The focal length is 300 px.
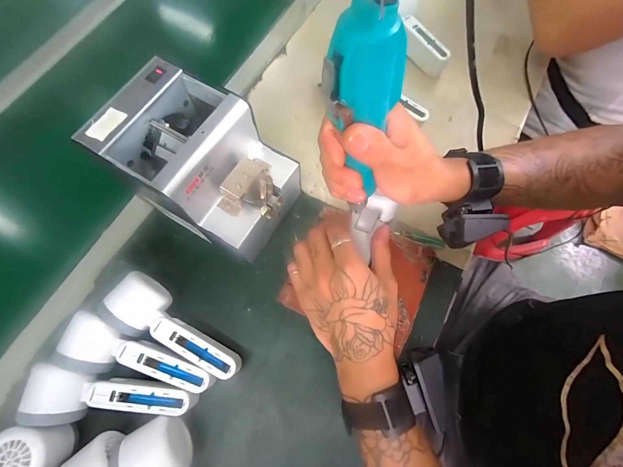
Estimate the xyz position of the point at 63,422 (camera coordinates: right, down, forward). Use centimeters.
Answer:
(-24.4, 18.6, 29.3)

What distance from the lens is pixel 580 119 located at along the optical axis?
0.528 meters

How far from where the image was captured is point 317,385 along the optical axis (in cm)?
34.0

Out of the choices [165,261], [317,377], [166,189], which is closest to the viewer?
[166,189]

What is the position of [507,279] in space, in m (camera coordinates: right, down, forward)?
(0.346, 0.081, 0.527)

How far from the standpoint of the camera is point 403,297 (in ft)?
1.087

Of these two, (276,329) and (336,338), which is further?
(276,329)

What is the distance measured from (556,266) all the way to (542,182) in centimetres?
105.6

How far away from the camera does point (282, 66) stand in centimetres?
49.1

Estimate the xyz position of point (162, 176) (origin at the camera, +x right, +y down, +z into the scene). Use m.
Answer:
(-0.135, -0.051, 0.269)

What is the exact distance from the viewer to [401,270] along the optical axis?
1.124 ft

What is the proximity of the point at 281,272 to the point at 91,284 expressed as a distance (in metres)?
0.239

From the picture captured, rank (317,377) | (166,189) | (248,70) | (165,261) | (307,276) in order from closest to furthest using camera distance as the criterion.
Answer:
(166,189), (307,276), (317,377), (165,261), (248,70)

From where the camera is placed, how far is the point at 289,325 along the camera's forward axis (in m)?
0.365

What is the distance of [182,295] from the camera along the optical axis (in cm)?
36.9

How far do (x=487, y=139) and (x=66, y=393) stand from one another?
2.003ft

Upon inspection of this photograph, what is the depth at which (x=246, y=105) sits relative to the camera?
0.299 m

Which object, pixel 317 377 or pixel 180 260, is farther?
pixel 180 260

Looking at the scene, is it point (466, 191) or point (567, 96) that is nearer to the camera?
point (466, 191)

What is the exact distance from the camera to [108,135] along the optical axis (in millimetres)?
281

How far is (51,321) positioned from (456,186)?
478mm

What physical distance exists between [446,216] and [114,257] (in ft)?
1.327

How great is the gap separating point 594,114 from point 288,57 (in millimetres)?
532
